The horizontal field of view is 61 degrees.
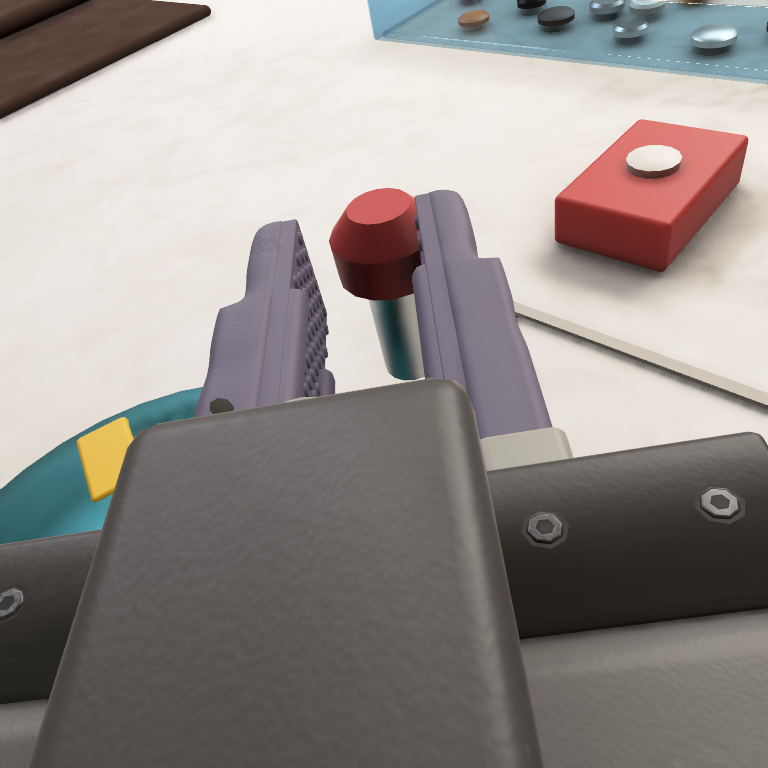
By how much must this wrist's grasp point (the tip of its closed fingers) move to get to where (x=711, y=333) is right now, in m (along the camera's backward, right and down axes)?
(-0.126, 0.145, 0.008)

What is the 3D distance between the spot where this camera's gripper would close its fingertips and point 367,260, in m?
0.002

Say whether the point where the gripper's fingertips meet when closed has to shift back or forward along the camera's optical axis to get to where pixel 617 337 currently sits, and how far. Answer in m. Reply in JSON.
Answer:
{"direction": "forward", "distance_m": 0.135}

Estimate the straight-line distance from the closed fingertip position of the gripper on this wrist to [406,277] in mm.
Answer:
10

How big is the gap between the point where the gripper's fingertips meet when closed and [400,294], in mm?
12

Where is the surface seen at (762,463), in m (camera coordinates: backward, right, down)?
(-0.069, 0.040, 0.008)

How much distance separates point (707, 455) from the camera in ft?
0.23

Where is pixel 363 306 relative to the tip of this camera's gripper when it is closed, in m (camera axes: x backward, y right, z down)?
(-0.184, -0.007, -0.010)

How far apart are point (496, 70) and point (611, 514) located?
51.9cm

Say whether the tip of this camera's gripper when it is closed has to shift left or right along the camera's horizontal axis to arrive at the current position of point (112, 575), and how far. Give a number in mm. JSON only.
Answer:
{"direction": "left", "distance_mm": 16}

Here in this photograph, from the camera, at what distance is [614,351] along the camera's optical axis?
28.3 cm

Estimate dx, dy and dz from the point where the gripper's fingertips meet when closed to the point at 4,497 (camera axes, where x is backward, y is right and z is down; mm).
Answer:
(-33, -105, 63)

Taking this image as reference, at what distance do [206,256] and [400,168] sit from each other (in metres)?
0.14

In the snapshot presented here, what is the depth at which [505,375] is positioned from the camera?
0.10 m

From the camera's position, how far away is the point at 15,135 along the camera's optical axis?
0.61 m

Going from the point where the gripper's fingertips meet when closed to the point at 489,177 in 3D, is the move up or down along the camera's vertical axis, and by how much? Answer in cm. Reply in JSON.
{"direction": "up", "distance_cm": 9.8}

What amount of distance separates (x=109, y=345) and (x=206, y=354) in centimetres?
6.3

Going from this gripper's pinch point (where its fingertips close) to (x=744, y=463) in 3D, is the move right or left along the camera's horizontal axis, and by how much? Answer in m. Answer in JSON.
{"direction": "right", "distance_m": 0.042}

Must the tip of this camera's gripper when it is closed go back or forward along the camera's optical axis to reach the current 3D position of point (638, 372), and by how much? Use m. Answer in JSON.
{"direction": "forward", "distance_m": 0.119}

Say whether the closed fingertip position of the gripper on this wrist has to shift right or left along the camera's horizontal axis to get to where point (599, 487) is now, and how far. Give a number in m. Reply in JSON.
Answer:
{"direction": "right", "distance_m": 0.027}
